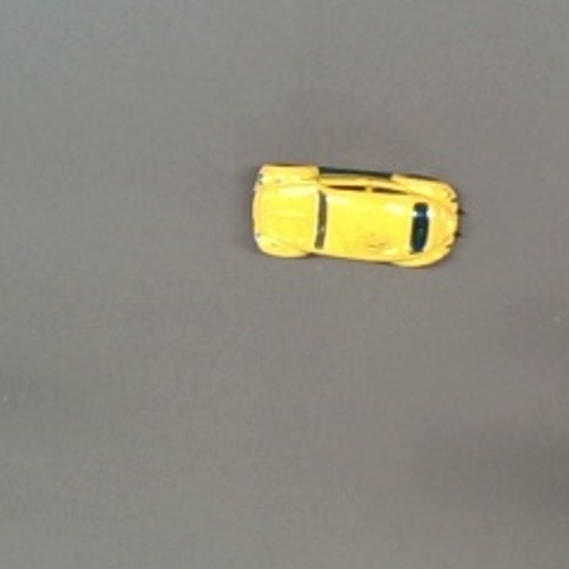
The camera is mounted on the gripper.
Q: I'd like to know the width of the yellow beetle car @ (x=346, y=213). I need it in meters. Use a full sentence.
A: To grasp the yellow beetle car @ (x=346, y=213), the gripper must open about 0.05 m.
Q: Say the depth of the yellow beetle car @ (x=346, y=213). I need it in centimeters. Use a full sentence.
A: The yellow beetle car @ (x=346, y=213) is at a depth of 46 cm.
